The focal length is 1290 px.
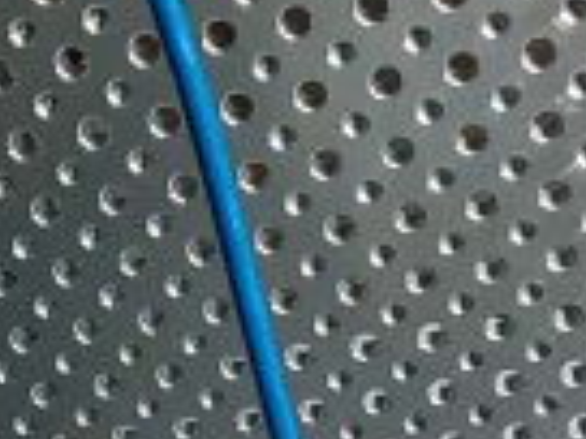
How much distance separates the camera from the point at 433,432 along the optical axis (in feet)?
1.299

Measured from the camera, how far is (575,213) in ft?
1.179

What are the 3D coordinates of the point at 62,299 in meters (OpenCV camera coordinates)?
(-0.068, 0.023, 0.381)

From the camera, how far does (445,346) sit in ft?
1.251

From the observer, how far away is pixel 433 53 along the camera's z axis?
0.342 m

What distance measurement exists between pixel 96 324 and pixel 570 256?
141 millimetres

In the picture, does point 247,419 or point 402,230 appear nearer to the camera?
point 402,230

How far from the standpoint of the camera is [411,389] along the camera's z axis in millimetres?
389

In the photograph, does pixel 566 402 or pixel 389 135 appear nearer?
pixel 389 135

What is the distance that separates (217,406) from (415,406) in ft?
0.200

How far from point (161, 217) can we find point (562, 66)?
11.8 cm

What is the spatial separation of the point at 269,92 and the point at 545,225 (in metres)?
0.085

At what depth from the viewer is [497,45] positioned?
1.115 ft

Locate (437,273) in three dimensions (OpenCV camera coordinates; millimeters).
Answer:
(41, 15, 371)

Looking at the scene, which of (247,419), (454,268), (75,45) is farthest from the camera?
(247,419)

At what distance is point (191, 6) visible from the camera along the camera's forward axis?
339 millimetres

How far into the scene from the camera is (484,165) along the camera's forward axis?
355mm
